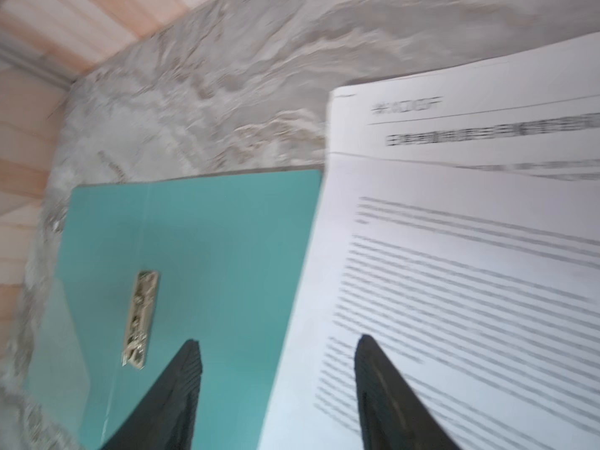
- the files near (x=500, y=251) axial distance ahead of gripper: 7 cm
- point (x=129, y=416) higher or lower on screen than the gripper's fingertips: Lower
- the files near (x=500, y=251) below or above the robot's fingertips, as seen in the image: Above
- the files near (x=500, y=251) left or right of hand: Right
